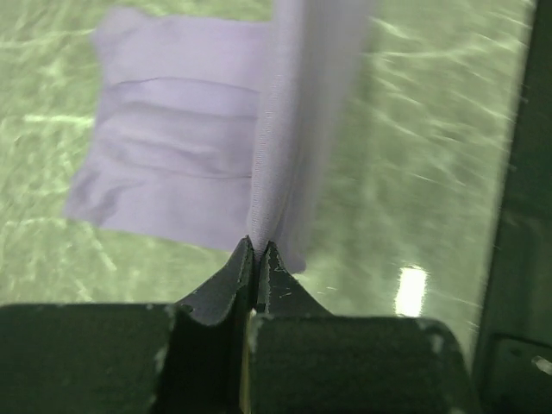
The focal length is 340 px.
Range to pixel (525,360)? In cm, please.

28.1 centimeters

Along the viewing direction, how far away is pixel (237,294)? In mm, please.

87 millimeters

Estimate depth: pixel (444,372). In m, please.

0.030 meters

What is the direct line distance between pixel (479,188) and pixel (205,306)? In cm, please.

30.9 centimeters

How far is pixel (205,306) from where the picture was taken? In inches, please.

3.1 inches

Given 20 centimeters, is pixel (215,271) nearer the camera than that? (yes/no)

No

